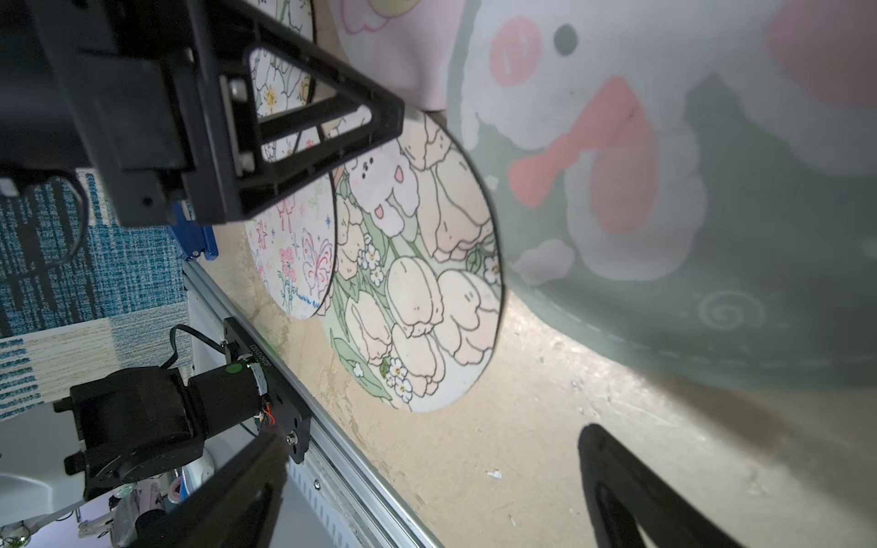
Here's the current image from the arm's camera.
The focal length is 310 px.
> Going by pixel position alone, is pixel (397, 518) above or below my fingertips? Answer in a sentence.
Pixel (397, 518) appears below the fingertips in the picture.
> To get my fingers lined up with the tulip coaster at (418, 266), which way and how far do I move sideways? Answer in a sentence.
Taken left-right from the claw, the tulip coaster at (418, 266) is located 1.0 centimeters to the left.
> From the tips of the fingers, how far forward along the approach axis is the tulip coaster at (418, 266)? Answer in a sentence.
The forward offset of the tulip coaster at (418, 266) from the gripper's fingertips along the gripper's axis is 9.9 centimeters.
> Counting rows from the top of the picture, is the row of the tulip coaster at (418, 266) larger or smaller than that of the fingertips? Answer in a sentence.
The row number is smaller for the tulip coaster at (418, 266).
